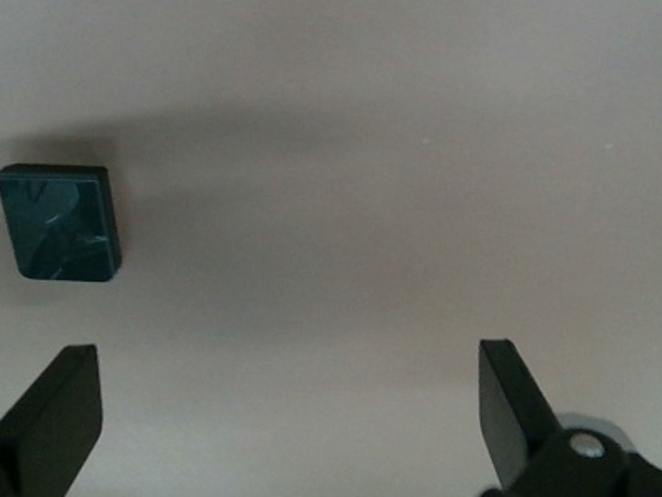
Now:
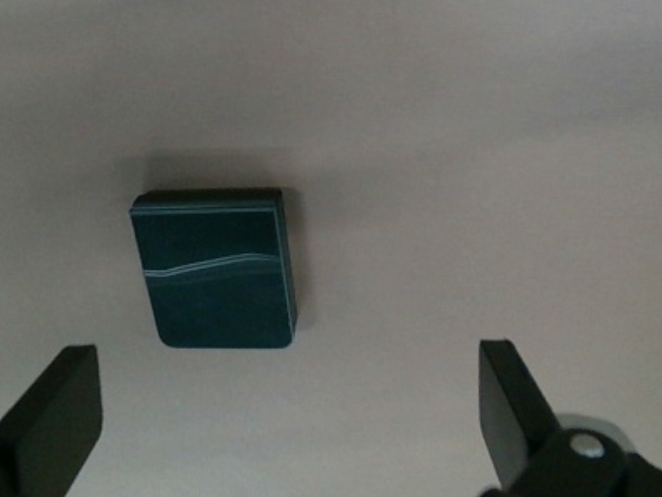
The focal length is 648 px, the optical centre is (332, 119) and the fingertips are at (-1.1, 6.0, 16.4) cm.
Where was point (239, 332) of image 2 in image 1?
[75, 269]
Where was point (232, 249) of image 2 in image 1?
[69, 208]
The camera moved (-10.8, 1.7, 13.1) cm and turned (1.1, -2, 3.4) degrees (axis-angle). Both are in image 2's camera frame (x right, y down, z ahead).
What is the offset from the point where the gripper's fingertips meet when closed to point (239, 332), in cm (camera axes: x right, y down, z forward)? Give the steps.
In image 1: (75, 269)
Lens distortion: small
With the camera's turn undone = (75, 269) rotated by (-1.1, 2, -3.4) degrees = (109, 294)
Parallax in x = 109 - 239 = -130 px
Pixels from centre = 109 - 332 = -223 px
Depth = (focal length * move right - pixels from centre * move ahead) / parallax = (648 * (-10.8) - (-223) * 13.1) / (-130) = (-6998.4 - (-2921.3)) / (-130) = -4077.1 / (-130) = 31.4 cm
Right of the camera = (x - centre x) * depth / focal length = (239 - 332) * 31.4 / 648 = -4.5 cm
Down from the camera = (y - centre y) * depth / focal length = (332 - 119) * 31.4 / 648 = 10.3 cm
From the fingertips = (right, down, depth) - fingertips = (-4.5, 10.3, 31.4) - (-1.1, 6.0, 16.4) = (-3.4, 4.3, 15.0) cm
Between the fingers? no
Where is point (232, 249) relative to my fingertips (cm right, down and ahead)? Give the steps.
In image 1: (69, 208)
Lens distortion: small
With the camera's turn undone = (69, 208) rotated by (-1.1, 2, -3.4) degrees = (100, 234)
Parallax in x = 100 - 232 = -132 px
Pixels from centre = 100 - 332 = -232 px
Depth = (focal length * move right - pixels from centre * move ahead) / parallax = (648 * (-10.8) - (-232) * 13.1) / (-132) = (-6998.4 - (-3039.2)) / (-132) = -3959.2 / (-132) = 30.0 cm
Right of the camera = (x - centre x) * depth / focal length = (232 - 332) * 30.0 / 648 = -4.6 cm
Down from the camera = (y - centre y) * depth / focal length = (249 - 119) * 30.0 / 648 = 6.0 cm
From the fingertips = (right, down, depth) - fingertips = (-4.6, 6.0, 30.0) - (-1.1, 6.0, 16.4) = (-3.5, 0.0, 13.6) cm
Between the fingers? no
